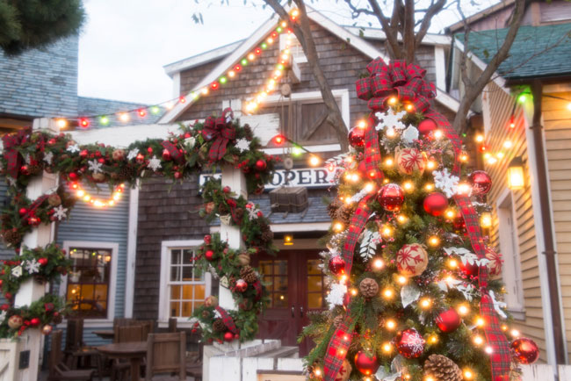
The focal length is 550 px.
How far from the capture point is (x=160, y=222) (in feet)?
36.1

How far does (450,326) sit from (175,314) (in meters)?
8.87

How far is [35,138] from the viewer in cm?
618

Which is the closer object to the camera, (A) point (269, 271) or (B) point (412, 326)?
(B) point (412, 326)

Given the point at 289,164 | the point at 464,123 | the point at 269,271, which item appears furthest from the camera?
the point at 269,271

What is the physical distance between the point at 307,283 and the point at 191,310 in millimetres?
2369

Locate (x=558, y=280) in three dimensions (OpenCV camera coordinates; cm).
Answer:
(272, 90, 552)

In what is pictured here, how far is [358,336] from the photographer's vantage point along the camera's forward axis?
3039 mm

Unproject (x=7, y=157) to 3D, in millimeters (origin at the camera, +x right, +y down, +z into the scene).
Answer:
(-3095, -367, 6168)

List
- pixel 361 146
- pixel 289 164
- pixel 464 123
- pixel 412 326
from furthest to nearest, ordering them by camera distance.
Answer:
pixel 289 164, pixel 464 123, pixel 361 146, pixel 412 326

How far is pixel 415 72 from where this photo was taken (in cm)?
340

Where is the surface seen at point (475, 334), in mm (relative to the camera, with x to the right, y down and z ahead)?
(976, 737, 2842)

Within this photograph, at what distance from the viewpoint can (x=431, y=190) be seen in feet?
9.97

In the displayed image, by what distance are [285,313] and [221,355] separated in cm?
646

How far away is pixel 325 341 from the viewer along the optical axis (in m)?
3.08

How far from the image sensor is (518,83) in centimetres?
568

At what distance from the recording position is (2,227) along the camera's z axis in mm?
6184

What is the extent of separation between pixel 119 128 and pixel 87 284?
6038 millimetres

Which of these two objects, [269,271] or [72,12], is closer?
[72,12]

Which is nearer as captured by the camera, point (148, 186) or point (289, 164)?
point (289, 164)

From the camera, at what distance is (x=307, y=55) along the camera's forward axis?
580 centimetres

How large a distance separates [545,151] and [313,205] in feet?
14.3

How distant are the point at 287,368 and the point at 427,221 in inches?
61.0
